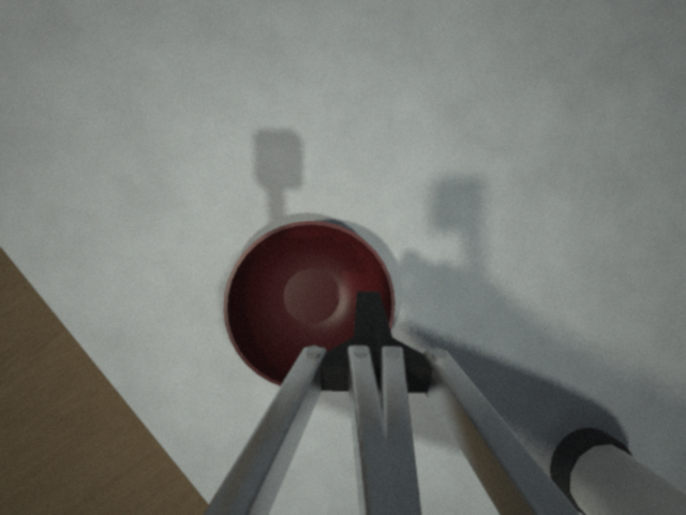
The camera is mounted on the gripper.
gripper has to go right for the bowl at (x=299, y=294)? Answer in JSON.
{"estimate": false}
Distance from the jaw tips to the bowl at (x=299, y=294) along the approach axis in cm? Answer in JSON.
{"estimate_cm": 13.1}
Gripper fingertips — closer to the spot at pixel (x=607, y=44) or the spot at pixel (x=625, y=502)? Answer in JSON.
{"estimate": "spot at pixel (x=625, y=502)"}
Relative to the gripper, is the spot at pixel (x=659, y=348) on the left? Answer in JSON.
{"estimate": false}
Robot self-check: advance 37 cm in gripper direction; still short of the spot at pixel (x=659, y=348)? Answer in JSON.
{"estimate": false}
